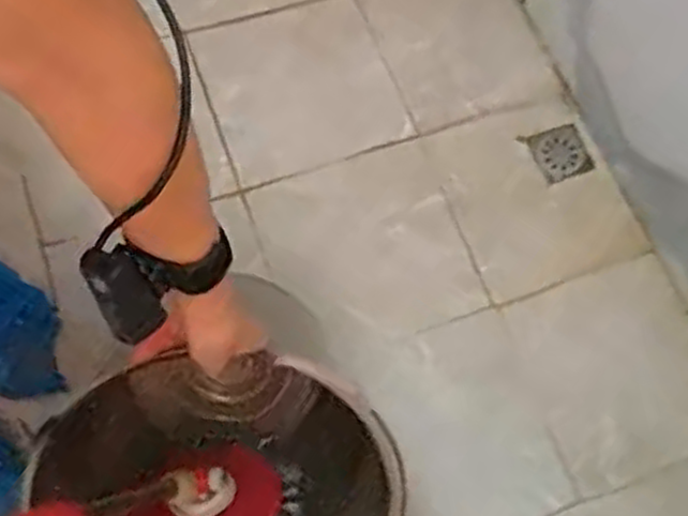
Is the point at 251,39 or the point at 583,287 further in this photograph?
the point at 251,39

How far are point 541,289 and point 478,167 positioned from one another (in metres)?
0.214

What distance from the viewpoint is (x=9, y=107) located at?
3.833ft

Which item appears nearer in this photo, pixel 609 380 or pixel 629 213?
pixel 609 380

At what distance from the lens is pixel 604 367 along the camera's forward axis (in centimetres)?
112.1

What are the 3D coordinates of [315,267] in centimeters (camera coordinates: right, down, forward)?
(-4.2, 1.3, 119.9)

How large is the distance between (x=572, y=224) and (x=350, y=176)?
0.344 m

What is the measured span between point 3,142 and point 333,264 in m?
0.502

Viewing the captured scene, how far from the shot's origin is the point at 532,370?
113.8 centimetres

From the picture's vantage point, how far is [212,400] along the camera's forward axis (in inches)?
38.16

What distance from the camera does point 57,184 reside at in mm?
1172

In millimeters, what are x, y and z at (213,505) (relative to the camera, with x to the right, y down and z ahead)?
(-134, 255, 834)

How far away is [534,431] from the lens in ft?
3.637

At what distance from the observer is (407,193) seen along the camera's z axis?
1.220 m

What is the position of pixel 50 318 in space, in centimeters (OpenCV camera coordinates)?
(-39.4, 8.1, 109.6)

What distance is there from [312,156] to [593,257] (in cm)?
44.7

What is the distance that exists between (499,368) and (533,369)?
0.046 meters

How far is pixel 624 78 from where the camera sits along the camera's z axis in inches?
44.39

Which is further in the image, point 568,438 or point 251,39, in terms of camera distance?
point 251,39

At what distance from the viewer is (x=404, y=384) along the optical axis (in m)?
1.144

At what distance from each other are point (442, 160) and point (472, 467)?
46.1cm
